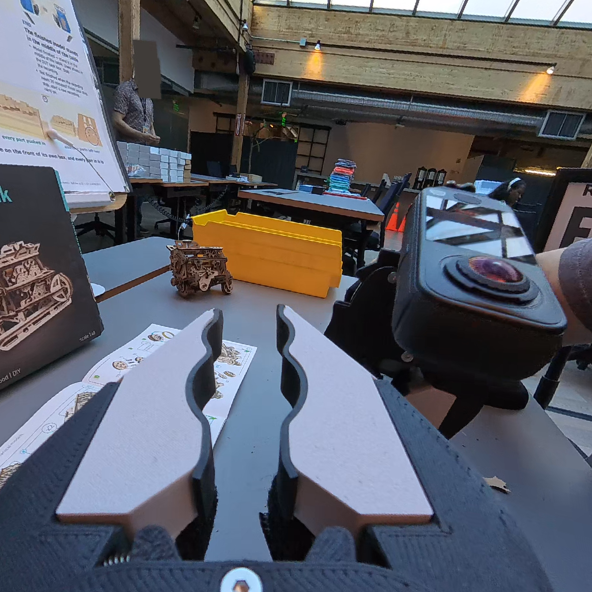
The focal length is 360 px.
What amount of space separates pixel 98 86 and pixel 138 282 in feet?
0.910

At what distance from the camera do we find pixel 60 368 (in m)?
0.313

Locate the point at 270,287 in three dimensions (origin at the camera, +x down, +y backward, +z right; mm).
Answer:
(-11, -695, -55)

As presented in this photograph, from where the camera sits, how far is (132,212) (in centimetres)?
328.2

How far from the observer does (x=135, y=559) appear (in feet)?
0.161

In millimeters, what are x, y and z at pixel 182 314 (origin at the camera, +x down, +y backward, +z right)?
(29, -491, -165)

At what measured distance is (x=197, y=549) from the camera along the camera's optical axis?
0.181 meters

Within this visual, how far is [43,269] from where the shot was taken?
304 millimetres

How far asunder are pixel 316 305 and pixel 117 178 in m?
0.370

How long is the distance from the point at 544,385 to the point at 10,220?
1.016m

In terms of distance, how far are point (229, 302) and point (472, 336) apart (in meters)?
0.493

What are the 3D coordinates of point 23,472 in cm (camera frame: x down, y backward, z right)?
(3.5, -6.1, -5.5)

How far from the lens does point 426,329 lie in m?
0.112

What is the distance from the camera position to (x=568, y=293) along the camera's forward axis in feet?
1.321

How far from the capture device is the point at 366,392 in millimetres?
91

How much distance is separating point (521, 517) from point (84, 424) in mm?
319

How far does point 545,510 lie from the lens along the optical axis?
0.280 metres
